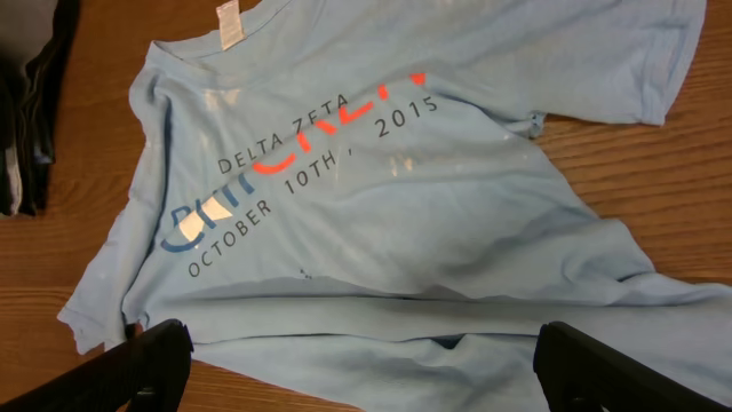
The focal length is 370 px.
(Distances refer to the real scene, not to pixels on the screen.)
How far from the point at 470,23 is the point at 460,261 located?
20.3cm

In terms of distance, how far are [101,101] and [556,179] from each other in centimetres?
48.4

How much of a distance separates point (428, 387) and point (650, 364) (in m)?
0.17

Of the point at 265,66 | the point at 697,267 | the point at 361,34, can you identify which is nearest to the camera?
the point at 697,267

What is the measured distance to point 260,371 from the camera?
35.5cm

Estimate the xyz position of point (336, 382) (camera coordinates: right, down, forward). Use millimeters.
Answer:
(-23, 157, 326)

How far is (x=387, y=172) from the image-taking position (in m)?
0.32

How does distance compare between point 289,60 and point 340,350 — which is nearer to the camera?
point 340,350

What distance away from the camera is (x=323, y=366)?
334mm

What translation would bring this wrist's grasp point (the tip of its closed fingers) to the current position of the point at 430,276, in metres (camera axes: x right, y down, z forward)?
(0.058, 0.027, 0.224)

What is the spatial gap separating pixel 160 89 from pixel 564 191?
410 millimetres

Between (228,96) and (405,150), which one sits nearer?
(405,150)

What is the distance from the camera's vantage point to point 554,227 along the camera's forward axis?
293 mm

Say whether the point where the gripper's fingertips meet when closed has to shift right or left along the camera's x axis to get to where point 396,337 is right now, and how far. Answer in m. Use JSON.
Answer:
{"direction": "right", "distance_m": 0.028}

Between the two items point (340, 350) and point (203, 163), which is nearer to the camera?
point (340, 350)

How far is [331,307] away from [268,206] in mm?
114

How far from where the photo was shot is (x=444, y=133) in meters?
0.31

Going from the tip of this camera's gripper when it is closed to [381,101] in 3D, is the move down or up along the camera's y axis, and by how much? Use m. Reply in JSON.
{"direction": "up", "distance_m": 0.122}

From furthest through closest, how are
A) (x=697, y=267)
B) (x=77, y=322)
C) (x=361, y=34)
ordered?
(x=77, y=322) > (x=361, y=34) > (x=697, y=267)

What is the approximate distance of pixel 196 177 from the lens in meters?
0.39

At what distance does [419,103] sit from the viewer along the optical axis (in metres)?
0.31

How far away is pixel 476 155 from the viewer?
30.5 centimetres

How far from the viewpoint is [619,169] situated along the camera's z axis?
0.28 meters

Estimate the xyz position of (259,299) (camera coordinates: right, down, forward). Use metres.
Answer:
(-0.100, 0.092, 0.359)

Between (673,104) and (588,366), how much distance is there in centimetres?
29.4

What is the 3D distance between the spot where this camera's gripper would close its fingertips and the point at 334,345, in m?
0.26

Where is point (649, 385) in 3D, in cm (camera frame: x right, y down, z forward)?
(4.8, 3.0, 6.1)
